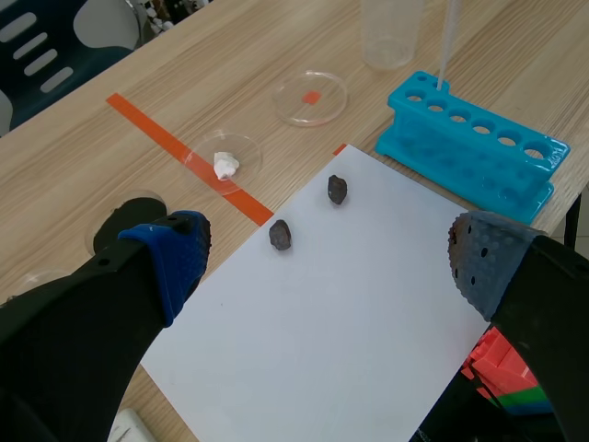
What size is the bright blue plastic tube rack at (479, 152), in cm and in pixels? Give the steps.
True size ≈ 16.7 cm
Edge pixels: (389, 106), (552, 191)
Apparent size = √((552 - 389)² + (191 - 106)²) = 184 px
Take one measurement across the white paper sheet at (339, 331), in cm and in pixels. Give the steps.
True size ≈ 20.9 cm
Edge pixels: (240, 248), (430, 407)
Apparent size = √((430 - 240)² + (407 - 248)²) = 248 px
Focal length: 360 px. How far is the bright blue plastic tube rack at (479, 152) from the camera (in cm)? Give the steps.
Depth = focal length × true size / apparent size = 360 × 16.7 / 184 = 32.7 cm
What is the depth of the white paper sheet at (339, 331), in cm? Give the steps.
Depth = focal length × true size / apparent size = 360 × 20.9 / 248 = 30.3 cm
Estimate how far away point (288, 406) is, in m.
0.275
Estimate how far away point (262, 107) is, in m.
0.455
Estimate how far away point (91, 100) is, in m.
0.505
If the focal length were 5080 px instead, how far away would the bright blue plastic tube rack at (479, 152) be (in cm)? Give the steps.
Depth = focal length × true size / apparent size = 5080 × 16.7 / 184 = 461.1 cm
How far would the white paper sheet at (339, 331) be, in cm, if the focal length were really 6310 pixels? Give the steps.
Depth = focal length × true size / apparent size = 6310 × 20.9 / 248 = 531.8 cm
